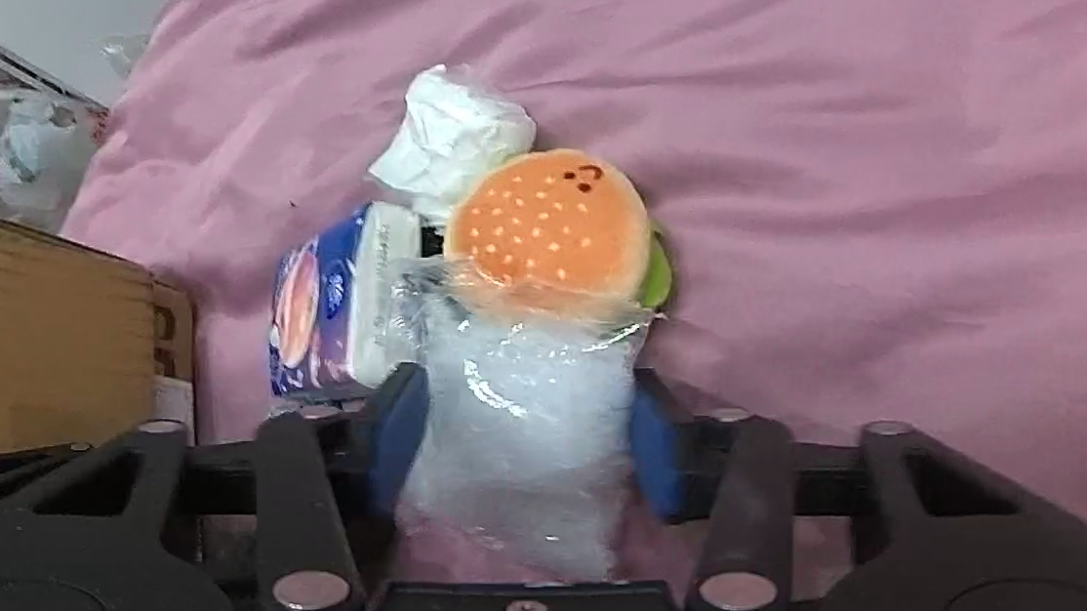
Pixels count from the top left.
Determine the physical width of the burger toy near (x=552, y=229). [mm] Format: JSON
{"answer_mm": 47}
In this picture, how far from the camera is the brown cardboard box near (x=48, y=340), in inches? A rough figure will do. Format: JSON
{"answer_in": 9}
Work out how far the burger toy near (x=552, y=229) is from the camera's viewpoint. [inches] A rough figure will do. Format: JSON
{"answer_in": 7}
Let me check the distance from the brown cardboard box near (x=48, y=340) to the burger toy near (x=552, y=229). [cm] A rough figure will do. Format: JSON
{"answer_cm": 19}
